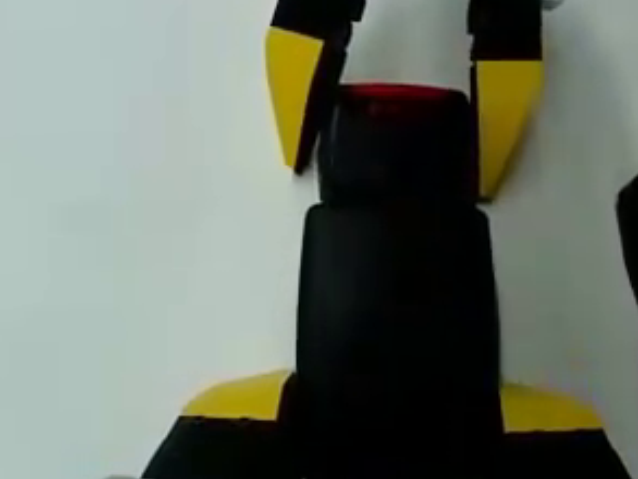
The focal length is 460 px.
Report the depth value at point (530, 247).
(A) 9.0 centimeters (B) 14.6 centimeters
(B) 14.6 centimeters

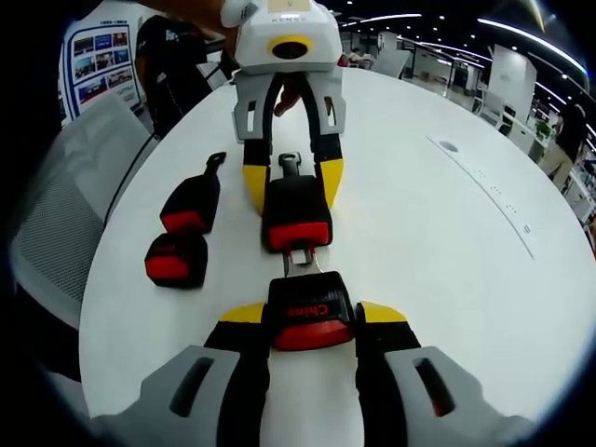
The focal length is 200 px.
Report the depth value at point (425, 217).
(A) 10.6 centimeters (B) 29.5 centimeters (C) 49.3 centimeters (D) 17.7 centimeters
(D) 17.7 centimeters

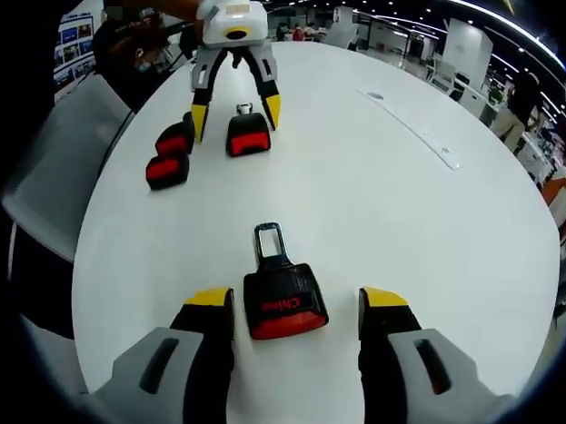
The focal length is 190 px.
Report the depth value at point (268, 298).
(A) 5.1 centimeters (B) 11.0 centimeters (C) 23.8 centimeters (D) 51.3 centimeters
(B) 11.0 centimeters

